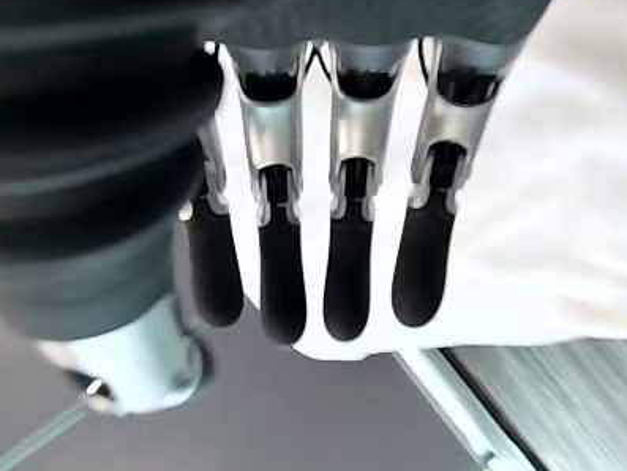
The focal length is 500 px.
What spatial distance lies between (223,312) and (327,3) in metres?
0.11

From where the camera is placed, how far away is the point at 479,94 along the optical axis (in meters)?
0.10

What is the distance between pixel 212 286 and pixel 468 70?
0.10 metres

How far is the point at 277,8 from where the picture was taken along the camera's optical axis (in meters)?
0.08

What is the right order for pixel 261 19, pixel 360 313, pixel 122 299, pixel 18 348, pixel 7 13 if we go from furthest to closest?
1. pixel 18 348
2. pixel 360 313
3. pixel 122 299
4. pixel 261 19
5. pixel 7 13

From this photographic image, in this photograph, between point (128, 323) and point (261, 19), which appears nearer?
point (261, 19)

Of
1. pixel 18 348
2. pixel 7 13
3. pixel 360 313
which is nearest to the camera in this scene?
pixel 7 13

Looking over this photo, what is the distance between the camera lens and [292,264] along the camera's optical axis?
0.15 metres

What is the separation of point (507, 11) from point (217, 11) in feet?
0.16

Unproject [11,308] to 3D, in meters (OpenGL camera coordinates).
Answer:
(-0.066, -0.016, -0.105)

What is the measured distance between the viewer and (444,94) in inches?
4.22

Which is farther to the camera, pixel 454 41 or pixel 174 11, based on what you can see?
pixel 454 41

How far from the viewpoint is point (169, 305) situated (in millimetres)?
157

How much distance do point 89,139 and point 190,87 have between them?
0.01 meters

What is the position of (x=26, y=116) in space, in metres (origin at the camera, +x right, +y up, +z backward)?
(-0.034, 0.014, -0.059)

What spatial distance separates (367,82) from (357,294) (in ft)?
0.23

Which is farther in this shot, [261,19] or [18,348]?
[18,348]

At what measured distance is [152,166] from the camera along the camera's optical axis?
77mm

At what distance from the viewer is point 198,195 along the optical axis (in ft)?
0.42

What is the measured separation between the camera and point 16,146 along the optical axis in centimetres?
6.0

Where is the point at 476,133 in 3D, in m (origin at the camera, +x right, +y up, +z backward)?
(0.036, 0.022, -0.116)

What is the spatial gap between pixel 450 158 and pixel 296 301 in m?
0.07

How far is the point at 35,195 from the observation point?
3.00 inches
